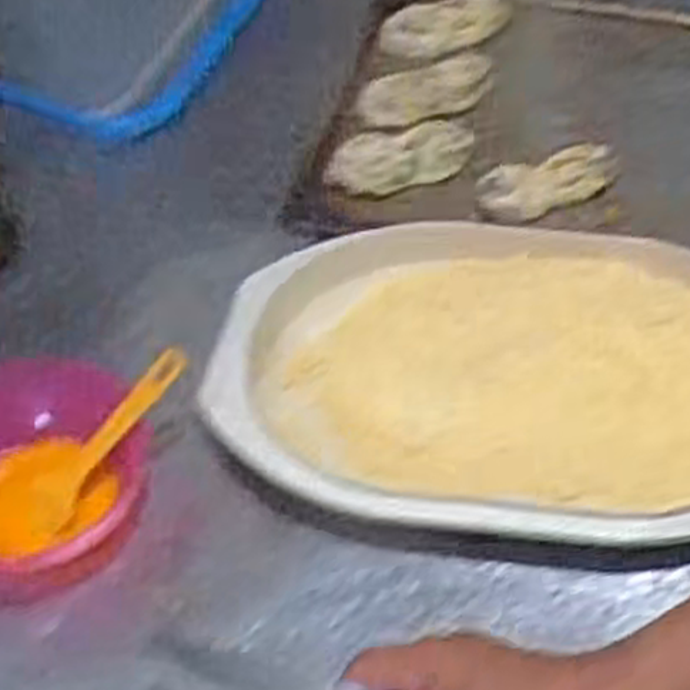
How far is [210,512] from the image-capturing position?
68.3cm

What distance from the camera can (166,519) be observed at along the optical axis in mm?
685

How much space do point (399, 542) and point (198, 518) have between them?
12.5cm

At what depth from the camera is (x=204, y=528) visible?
678mm

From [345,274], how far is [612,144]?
24.7 centimetres

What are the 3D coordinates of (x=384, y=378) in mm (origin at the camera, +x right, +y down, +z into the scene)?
(26, 22, 717)

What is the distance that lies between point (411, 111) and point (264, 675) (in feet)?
1.529

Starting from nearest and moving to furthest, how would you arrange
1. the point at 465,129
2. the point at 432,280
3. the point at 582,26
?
1. the point at 432,280
2. the point at 465,129
3. the point at 582,26

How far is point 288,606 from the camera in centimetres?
63.1

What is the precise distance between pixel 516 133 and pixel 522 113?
0.023 meters

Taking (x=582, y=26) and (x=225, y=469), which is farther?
(x=582, y=26)

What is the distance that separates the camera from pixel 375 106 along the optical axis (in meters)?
0.901

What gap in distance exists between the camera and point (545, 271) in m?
0.745

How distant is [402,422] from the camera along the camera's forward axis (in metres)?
0.696

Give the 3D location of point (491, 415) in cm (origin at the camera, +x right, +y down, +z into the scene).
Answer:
(9.1, 4.4, 68.9)

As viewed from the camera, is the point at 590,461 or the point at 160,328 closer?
the point at 590,461

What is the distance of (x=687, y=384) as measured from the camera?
2.246 ft

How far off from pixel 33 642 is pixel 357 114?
46.9 centimetres

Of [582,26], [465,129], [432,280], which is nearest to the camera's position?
[432,280]

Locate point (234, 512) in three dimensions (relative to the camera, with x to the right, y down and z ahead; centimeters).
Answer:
(-6.7, 10.2, 67.9)

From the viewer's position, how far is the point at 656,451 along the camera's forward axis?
2.175 ft

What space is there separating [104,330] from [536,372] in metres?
0.318

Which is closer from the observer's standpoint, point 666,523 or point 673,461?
point 666,523
